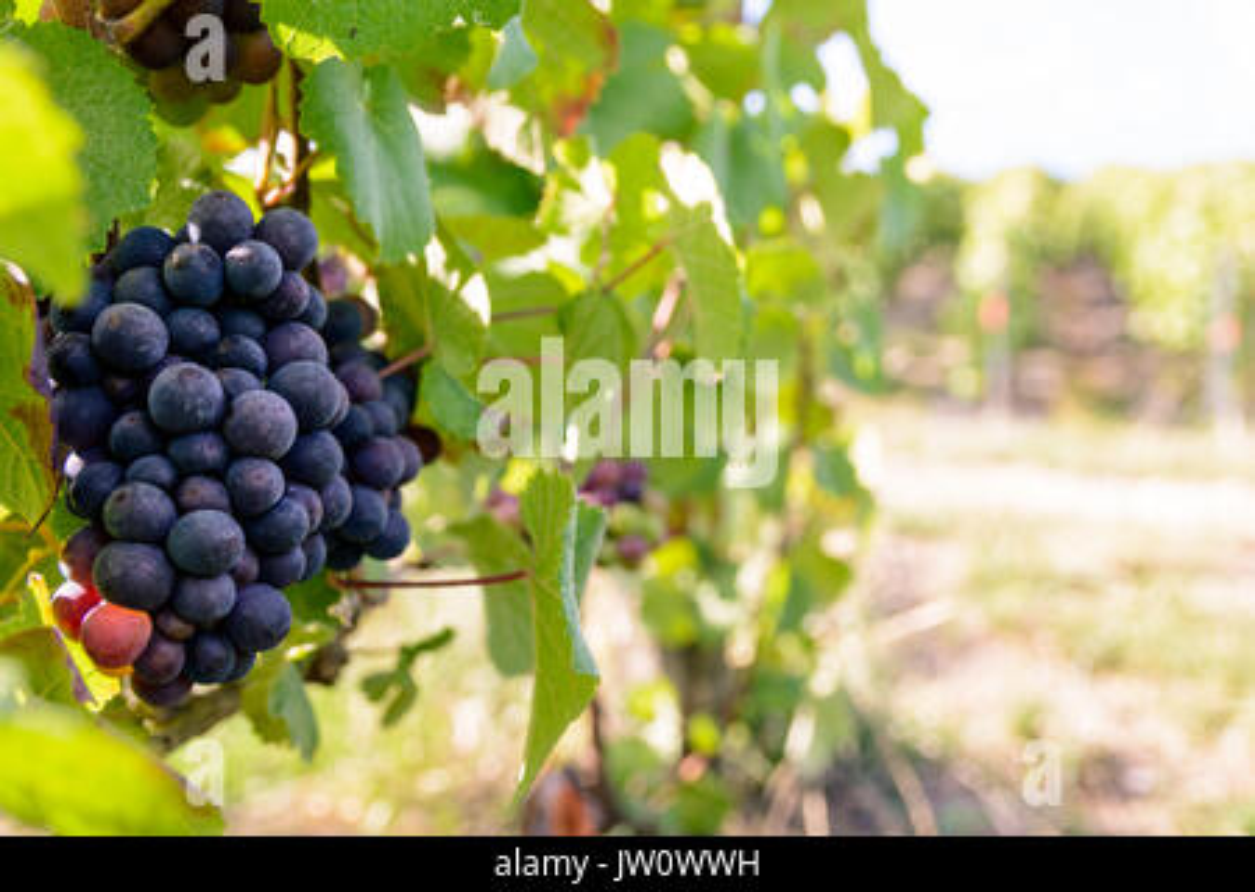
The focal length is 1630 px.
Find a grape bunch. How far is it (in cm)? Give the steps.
Pixel: (196, 444)
Edges: (174, 701), (218, 193)
Size in the image = √((218 − 174)² + (701 − 193)²) = 510 px
Real size ≈ 10.8 cm
Depth = focal length × real size / size in the image = 1630 × 10.8 / 510 = 34.5 cm
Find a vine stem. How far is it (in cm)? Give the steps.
Pixel: (442, 583)
Edges: (341, 583), (531, 572)
Size in the image = √((531 − 341)² + (583 − 572)²) = 190 px
Real size ≈ 5.1 cm
Depth = focal length × real size / size in the image = 1630 × 5.1 / 190 = 43.8 cm
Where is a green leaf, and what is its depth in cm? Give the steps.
Pixel: (553, 620)
Edges: (528, 787), (553, 472)
Size in the image = √((553 − 528)² + (787 − 472)²) = 316 px
Real size ≈ 7.5 cm
Depth = focal length × real size / size in the image = 1630 × 7.5 / 316 = 38.7 cm
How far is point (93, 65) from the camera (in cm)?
35.6
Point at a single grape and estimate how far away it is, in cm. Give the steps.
Pixel: (135, 575)
Edges: (96, 561), (171, 589)
Size in the image = √((171 − 96)² + (589 − 561)²) = 80 px
Real size ≈ 1.6 cm
Depth = focal length × real size / size in the image = 1630 × 1.6 / 80 = 32.6 cm
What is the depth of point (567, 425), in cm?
49.5
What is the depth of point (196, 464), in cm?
34.1
